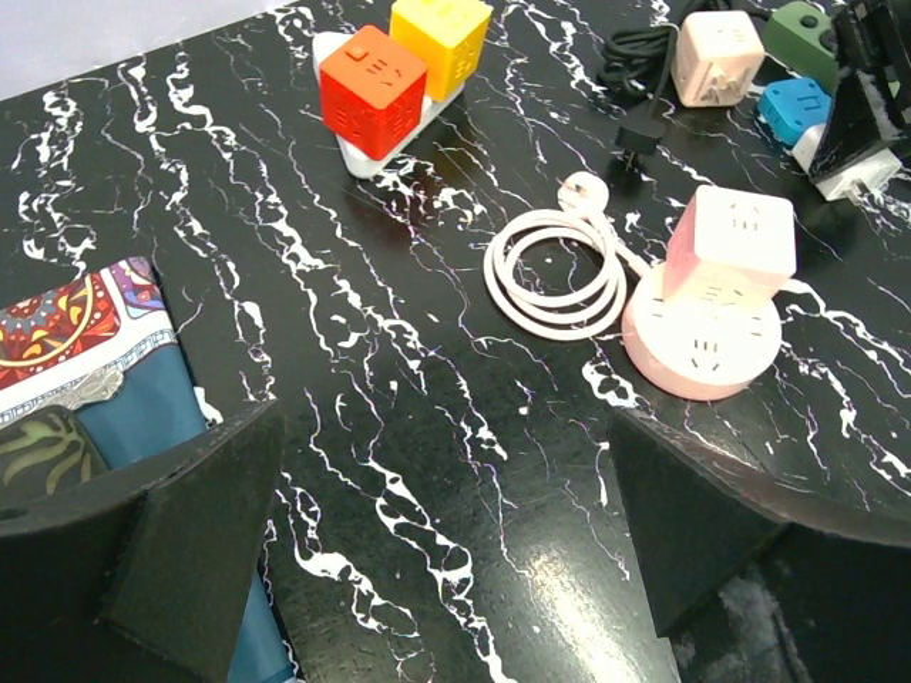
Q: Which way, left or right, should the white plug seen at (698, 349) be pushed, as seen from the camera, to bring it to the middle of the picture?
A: left
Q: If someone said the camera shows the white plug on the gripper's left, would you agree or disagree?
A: disagree
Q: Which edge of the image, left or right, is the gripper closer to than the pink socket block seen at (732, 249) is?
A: left
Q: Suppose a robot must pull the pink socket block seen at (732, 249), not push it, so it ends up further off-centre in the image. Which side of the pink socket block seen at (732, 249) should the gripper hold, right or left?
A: right
